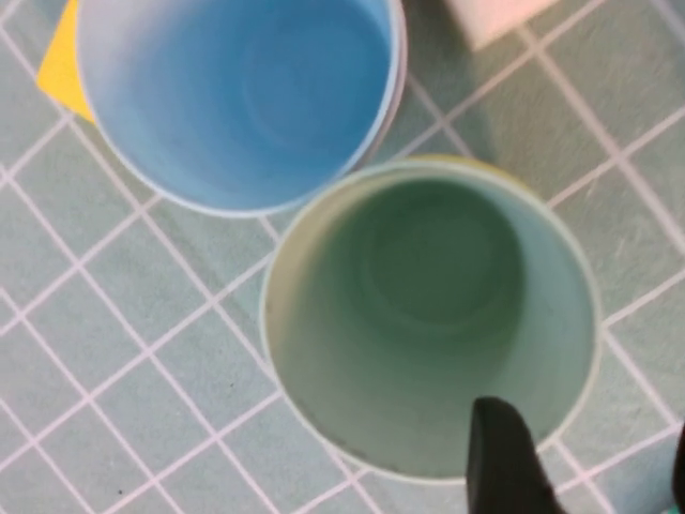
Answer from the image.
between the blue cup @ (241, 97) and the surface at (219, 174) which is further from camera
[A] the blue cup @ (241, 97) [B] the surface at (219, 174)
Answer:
[A] the blue cup @ (241, 97)
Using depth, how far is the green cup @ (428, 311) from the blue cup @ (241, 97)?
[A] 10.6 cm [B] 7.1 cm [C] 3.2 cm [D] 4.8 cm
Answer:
[A] 10.6 cm
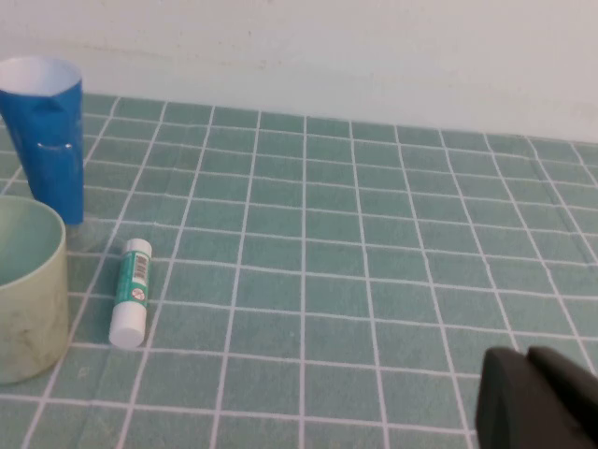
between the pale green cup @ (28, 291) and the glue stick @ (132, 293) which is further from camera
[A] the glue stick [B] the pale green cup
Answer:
[A] the glue stick
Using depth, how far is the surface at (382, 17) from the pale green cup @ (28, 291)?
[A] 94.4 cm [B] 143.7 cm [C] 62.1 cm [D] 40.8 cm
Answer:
[D] 40.8 cm
